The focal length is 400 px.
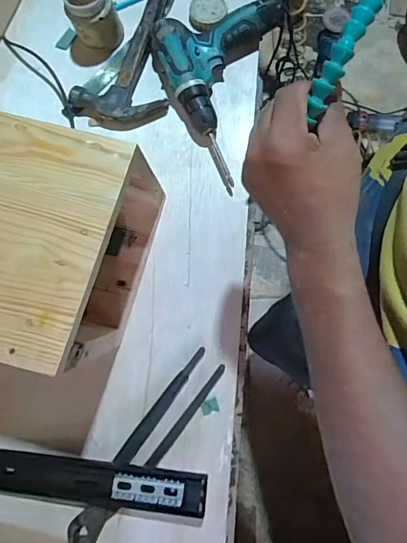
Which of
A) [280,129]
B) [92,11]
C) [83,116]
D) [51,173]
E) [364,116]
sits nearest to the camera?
[280,129]

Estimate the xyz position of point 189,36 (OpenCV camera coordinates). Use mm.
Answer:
(-22, -337, 505)

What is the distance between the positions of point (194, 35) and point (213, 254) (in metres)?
0.311

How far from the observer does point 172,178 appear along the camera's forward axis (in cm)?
53.9

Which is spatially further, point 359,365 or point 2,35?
point 2,35

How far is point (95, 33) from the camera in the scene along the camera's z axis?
1.686 ft

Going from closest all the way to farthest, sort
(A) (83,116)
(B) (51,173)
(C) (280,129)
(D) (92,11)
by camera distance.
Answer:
(C) (280,129), (B) (51,173), (D) (92,11), (A) (83,116)

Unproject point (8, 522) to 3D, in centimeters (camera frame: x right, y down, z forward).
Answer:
(-20.0, 24.2, 52.7)

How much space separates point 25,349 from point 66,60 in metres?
0.440

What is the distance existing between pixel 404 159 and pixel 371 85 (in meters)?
1.230

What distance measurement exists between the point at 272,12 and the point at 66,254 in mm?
440

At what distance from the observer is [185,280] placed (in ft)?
1.741

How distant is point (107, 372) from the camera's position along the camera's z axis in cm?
54.6

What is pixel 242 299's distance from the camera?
53.6 cm

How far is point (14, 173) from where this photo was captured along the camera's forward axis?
0.346 meters

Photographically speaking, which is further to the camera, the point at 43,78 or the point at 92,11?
the point at 43,78

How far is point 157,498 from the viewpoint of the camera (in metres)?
0.490

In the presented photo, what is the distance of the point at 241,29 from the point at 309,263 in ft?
1.352

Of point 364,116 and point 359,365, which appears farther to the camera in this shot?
point 364,116

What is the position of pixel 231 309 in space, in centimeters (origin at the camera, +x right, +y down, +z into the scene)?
(3.8, 3.7, 53.3)

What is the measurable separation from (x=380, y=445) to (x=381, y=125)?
1232 millimetres

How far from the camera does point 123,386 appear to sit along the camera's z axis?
1.744ft

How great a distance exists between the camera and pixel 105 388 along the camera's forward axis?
0.536m
